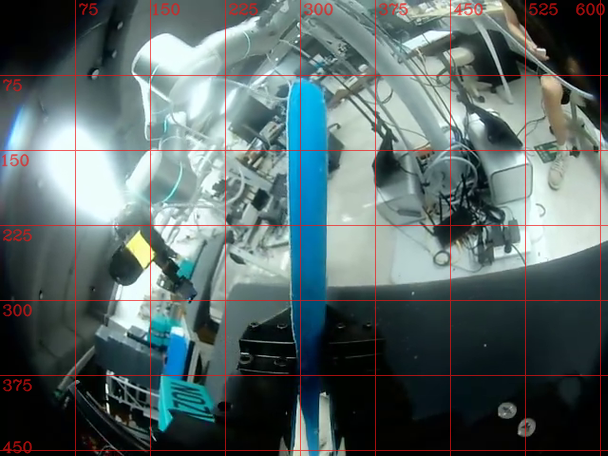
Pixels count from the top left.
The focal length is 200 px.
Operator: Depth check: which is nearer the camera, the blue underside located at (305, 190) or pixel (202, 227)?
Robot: blue underside located at (305, 190)
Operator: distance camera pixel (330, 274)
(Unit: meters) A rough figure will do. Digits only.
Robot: 1.4
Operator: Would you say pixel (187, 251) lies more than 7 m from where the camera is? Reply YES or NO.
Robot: NO
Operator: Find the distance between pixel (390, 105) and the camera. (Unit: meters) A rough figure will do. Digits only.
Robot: 1.8
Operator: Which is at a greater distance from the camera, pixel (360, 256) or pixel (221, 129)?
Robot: pixel (221, 129)
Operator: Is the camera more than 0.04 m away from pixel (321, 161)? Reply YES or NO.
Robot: YES
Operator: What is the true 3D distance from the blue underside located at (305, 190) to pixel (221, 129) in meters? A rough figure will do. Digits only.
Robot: 6.7
